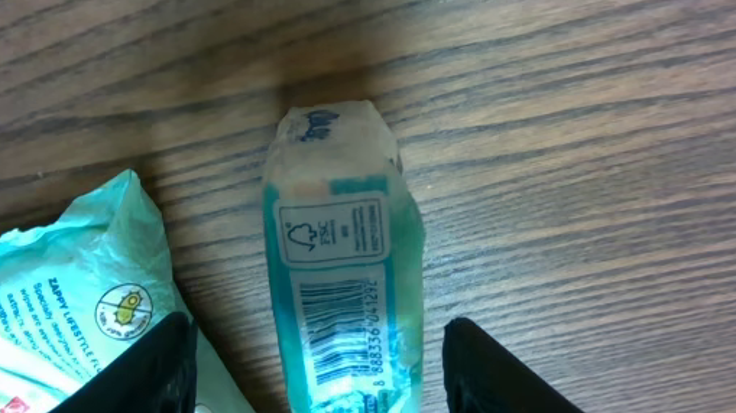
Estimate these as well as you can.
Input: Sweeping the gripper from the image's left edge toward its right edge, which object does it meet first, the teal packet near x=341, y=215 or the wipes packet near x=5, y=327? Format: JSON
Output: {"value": "the wipes packet"}
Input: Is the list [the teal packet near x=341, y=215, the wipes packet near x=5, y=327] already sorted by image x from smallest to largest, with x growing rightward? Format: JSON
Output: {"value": "no"}
